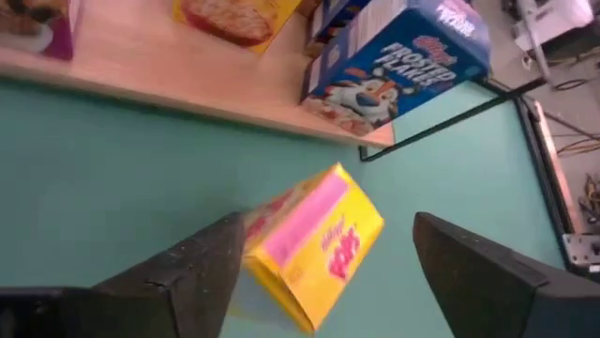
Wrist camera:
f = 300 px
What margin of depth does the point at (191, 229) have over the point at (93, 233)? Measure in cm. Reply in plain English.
The difference in camera distance, the point at (191, 229) minus the point at (93, 233), is 3.3 centimetres.
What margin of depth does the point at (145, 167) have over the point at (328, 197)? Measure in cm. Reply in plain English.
The difference in camera distance, the point at (145, 167) minus the point at (328, 197), is 7.3 centimetres.
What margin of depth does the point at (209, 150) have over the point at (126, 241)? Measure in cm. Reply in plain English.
The difference in camera distance, the point at (209, 150) minus the point at (126, 241), is 5.1 centimetres.
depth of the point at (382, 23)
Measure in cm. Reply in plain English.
From the lens, the point at (382, 23) is about 17.9 centimetres away.
